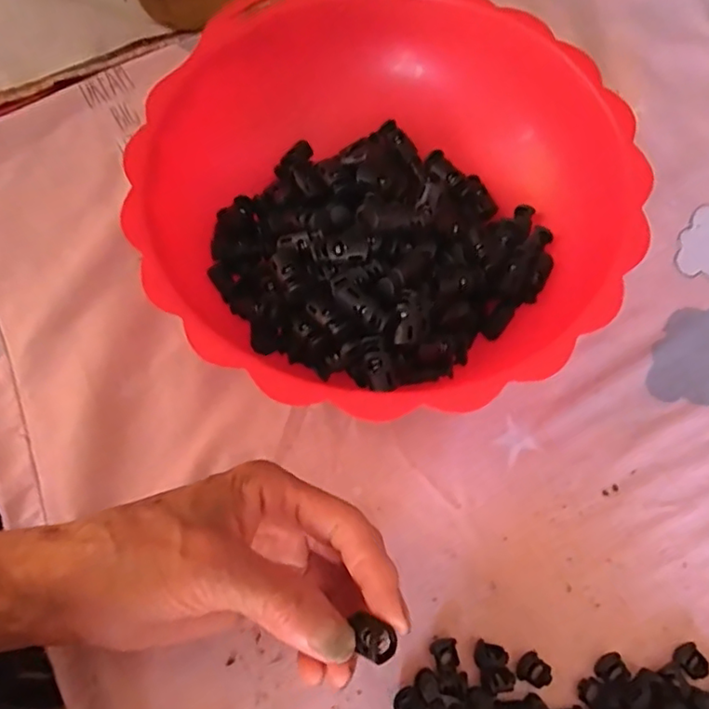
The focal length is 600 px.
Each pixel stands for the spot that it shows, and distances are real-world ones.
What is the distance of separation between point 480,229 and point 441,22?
4.52 inches

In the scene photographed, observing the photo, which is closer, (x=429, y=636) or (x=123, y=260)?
(x=429, y=636)

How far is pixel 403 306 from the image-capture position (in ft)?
0.929

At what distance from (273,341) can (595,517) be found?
182mm

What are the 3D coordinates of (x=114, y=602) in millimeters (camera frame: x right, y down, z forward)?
(-84, 88, 213)

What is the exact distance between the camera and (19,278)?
1.168 feet

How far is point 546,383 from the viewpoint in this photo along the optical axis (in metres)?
0.319

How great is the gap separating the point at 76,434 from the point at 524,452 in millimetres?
233

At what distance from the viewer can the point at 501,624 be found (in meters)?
0.272

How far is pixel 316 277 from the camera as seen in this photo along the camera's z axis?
30.2 cm

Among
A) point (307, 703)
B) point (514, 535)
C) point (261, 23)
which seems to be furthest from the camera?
point (261, 23)

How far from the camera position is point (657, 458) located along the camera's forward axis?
30.2cm

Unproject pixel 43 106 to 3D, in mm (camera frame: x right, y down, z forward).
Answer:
(-199, -158, 401)

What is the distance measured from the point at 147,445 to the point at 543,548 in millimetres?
206

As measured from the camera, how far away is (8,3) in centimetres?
43.4

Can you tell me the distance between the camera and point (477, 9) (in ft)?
1.078

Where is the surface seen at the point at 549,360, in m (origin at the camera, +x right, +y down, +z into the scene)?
(0.084, 0.003, 0.257)

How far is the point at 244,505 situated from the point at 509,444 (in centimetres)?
14.3

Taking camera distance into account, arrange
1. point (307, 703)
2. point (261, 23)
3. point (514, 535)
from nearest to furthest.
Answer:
point (307, 703)
point (514, 535)
point (261, 23)

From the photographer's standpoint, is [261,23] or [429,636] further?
[261,23]

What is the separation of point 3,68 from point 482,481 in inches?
15.89

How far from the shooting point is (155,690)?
262 mm

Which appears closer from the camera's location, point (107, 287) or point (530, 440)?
point (530, 440)
